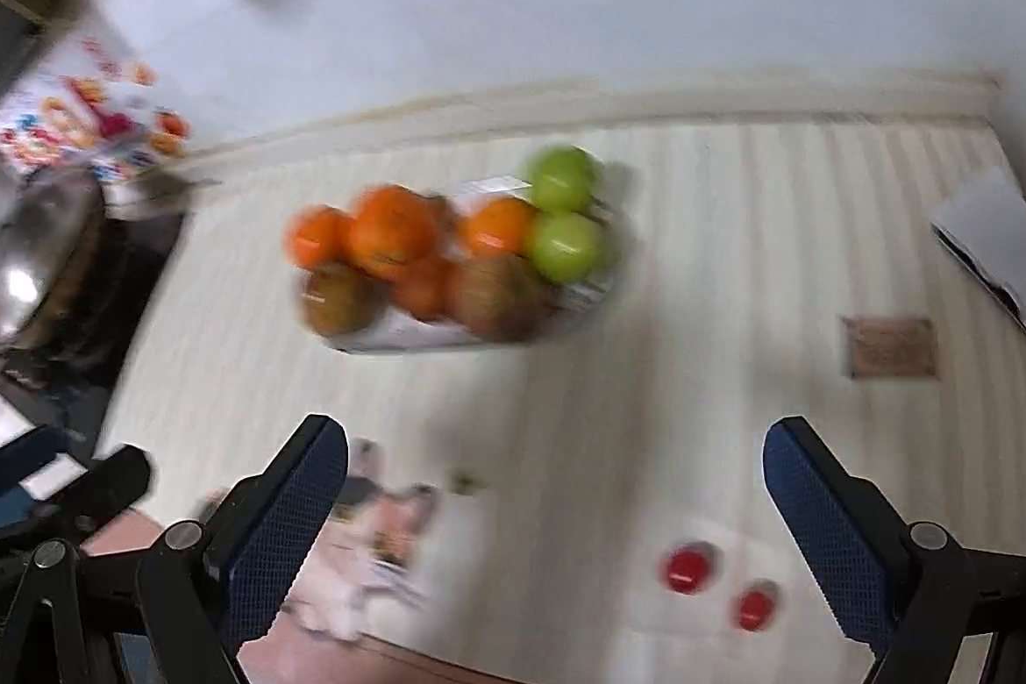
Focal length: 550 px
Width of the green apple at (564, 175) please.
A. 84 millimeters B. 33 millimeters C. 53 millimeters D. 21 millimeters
C
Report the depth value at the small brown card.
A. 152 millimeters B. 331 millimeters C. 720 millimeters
B
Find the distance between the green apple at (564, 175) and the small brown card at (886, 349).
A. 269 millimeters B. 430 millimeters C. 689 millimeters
A
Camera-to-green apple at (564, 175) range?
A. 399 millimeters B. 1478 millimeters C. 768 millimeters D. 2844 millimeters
A
